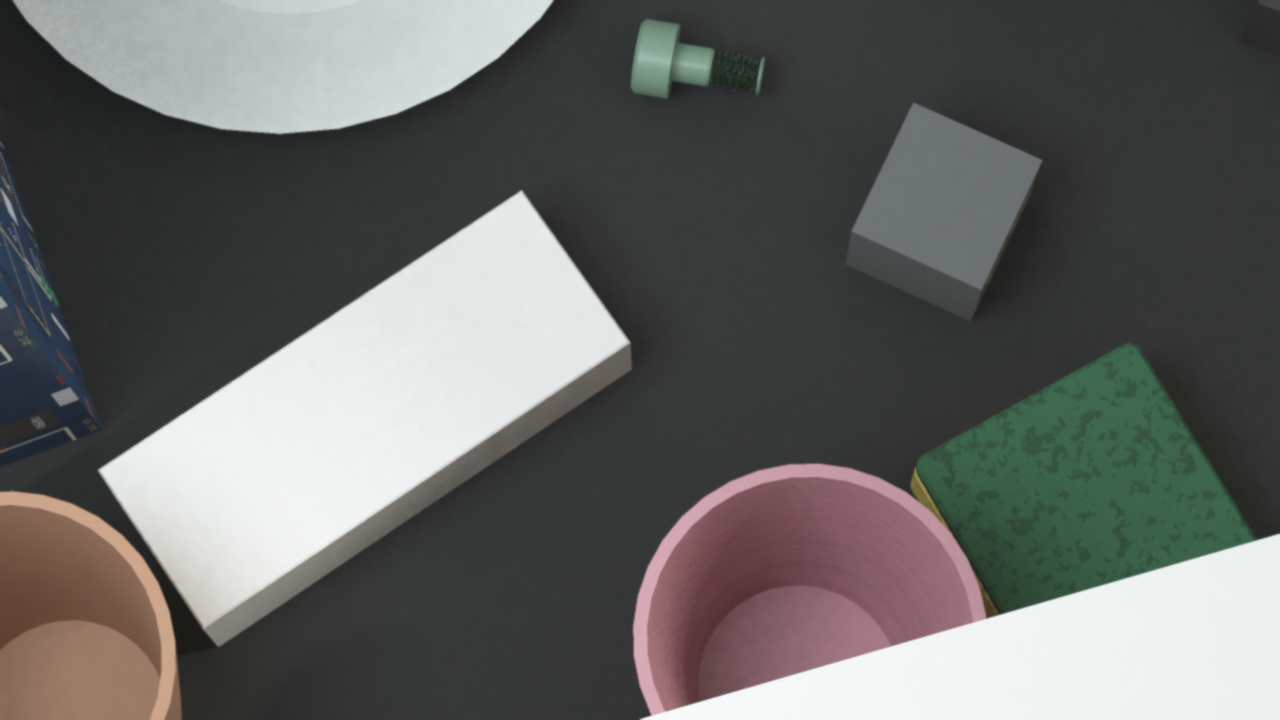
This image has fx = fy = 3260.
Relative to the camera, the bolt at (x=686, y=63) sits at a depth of 822 mm.
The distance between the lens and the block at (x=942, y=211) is 795 mm.
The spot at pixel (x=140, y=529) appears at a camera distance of 780 mm.
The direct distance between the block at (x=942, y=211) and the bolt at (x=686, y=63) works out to 78 mm.
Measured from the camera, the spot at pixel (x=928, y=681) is 377 mm away.
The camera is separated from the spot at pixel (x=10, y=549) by 748 mm.
